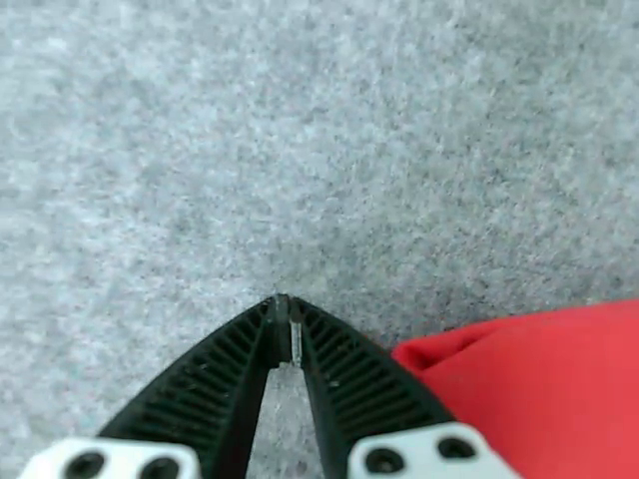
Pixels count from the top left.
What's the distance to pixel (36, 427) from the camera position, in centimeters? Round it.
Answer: Around 13 centimeters.
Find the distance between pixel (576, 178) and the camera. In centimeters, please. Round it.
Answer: It's roughly 12 centimeters from the lens.
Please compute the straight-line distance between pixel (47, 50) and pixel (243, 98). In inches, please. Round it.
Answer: Estimated: 2 inches.
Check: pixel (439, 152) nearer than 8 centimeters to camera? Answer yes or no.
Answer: no
